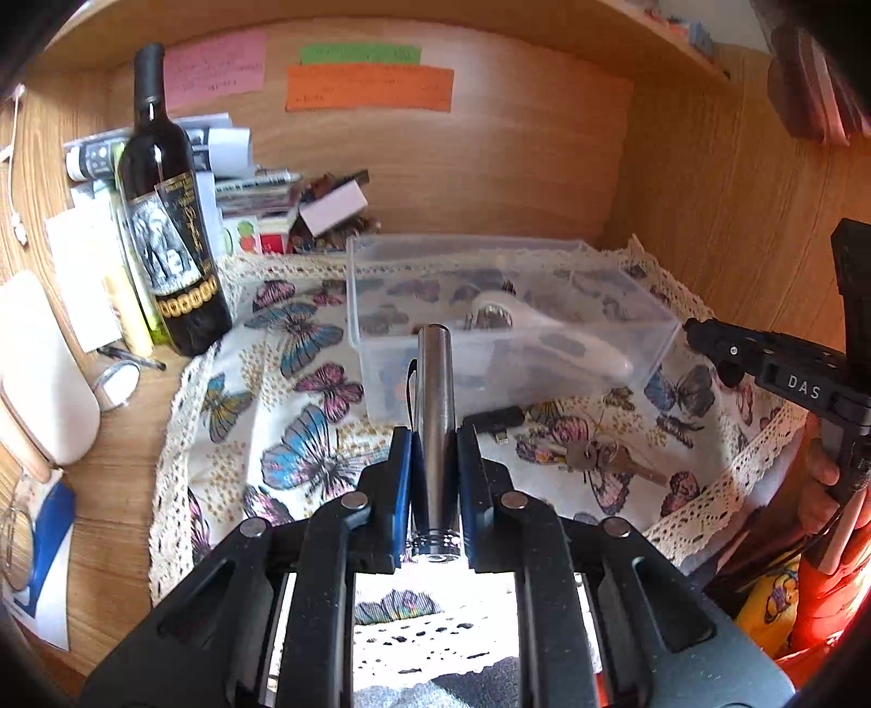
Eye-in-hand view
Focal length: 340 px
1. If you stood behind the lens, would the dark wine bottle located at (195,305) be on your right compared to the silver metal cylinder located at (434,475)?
No
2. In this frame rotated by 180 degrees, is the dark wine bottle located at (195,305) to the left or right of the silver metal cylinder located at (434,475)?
Right
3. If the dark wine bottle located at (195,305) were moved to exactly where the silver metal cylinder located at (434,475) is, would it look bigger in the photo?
Yes
